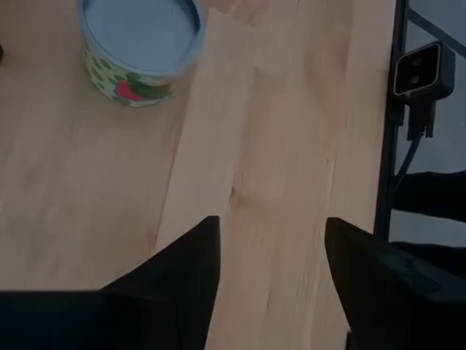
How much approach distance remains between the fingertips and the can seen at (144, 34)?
8.9 centimetres

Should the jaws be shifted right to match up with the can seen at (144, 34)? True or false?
False

